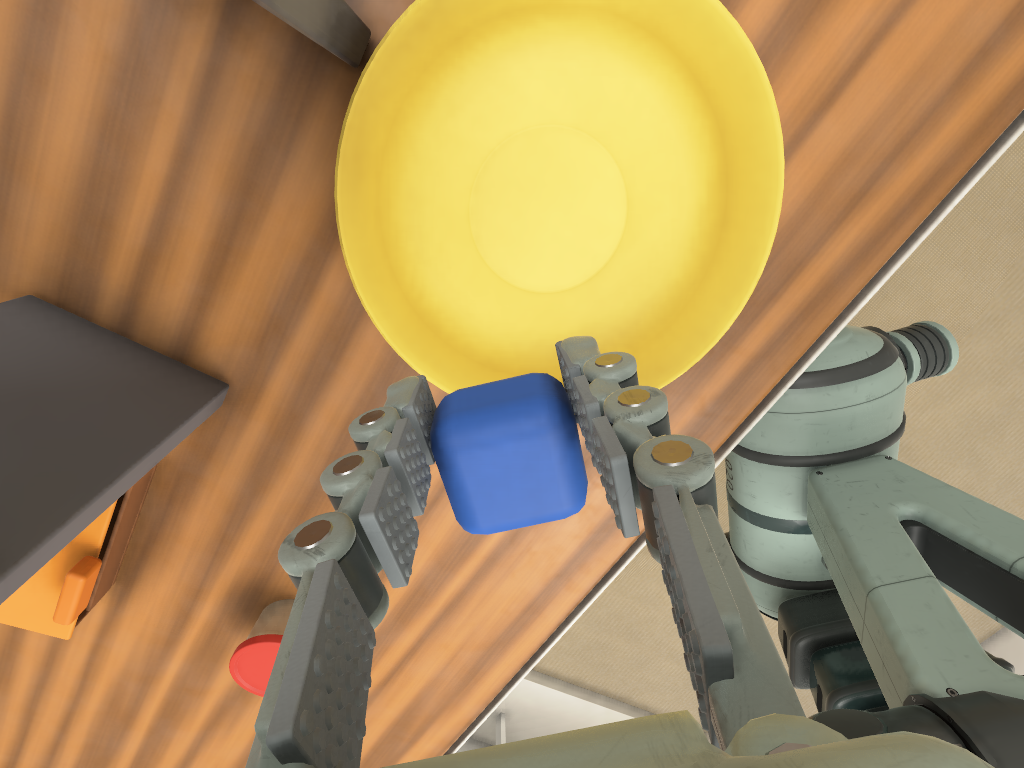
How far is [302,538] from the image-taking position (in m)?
0.09

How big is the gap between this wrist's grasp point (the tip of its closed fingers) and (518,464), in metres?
0.02

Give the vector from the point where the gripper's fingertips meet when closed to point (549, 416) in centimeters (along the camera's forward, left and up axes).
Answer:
(-1.2, -1.5, -0.1)

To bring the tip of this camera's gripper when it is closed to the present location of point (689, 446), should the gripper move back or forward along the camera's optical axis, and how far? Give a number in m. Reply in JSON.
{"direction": "back", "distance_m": 0.058}

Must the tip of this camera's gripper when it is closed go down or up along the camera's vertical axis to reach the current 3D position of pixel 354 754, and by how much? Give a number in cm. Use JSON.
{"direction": "down", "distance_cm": 4.9}

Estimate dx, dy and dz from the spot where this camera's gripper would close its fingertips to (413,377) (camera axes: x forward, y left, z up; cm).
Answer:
(1.0, 2.9, 1.1)

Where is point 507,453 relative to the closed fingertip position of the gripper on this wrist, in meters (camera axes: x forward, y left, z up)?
(-0.010, -0.003, -0.012)

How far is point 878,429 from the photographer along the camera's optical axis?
2.214ft

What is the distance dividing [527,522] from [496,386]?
1.75 inches

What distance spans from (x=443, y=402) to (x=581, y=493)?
0.05 metres

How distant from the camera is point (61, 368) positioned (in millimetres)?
313

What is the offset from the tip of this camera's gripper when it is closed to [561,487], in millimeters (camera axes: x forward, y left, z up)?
(-4, -19, -23)

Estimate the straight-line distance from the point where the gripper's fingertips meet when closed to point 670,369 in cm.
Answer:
21.0

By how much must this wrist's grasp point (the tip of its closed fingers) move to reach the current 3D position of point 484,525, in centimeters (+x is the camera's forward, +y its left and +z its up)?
(0.1, 0.4, -3.6)

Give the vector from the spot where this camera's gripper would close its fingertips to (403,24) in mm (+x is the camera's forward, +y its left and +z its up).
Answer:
(85, 49, 187)

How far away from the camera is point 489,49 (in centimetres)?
28.0

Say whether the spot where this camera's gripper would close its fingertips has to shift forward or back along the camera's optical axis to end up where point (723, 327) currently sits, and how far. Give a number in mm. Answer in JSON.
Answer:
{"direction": "forward", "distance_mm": 160}

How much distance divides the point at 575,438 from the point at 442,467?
4.1cm

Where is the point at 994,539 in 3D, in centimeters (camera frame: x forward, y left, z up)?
(52.8, -53.8, -17.3)

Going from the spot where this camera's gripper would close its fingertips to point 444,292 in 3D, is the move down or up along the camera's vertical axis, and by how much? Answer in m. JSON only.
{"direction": "up", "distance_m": 0.075}
